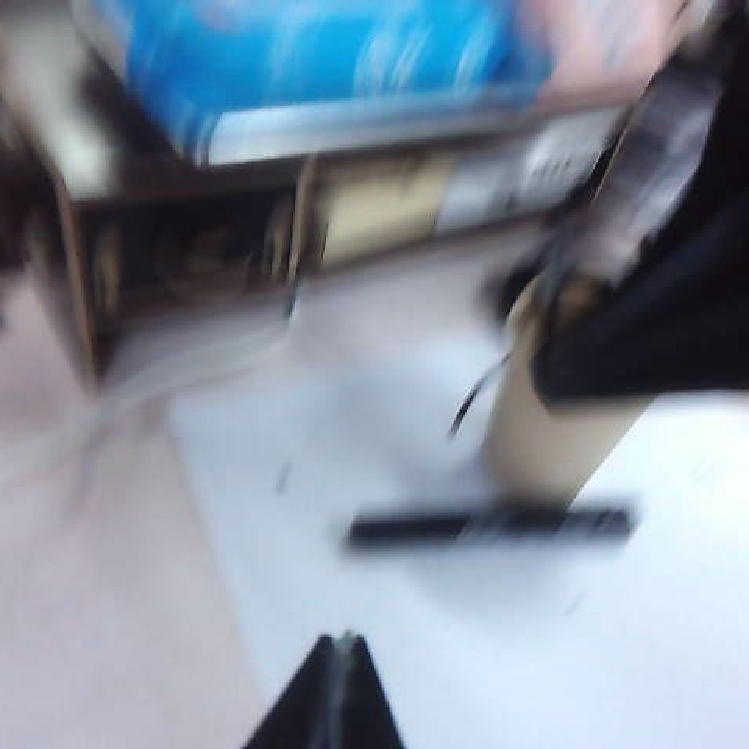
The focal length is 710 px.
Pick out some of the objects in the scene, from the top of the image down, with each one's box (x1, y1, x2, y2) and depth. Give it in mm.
1. blue plastic package: [87, 0, 549, 148], 285 mm
2. black marker: [346, 507, 634, 551], 337 mm

